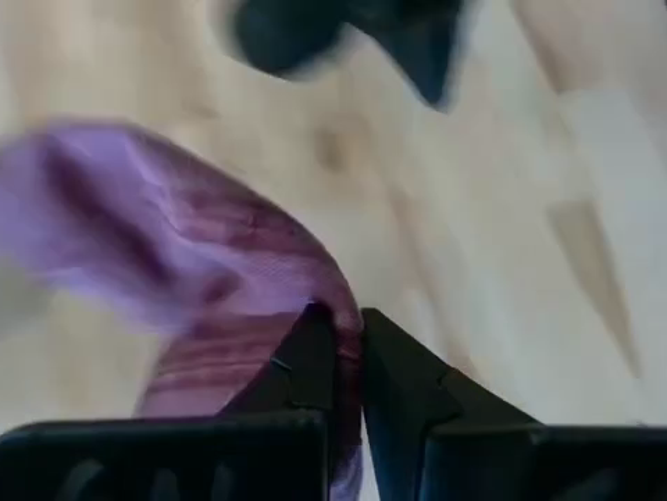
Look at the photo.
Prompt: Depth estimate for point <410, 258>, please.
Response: 30.7 centimeters, roughly.

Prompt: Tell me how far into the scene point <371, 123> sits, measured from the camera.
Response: Looks like 32.5 centimeters.

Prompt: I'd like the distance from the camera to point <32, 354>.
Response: About 31.6 centimeters.

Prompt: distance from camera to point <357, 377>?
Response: About 9.4 centimeters.

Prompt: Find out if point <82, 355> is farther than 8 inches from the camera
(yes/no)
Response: yes

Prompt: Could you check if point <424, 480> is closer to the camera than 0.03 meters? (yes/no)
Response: no

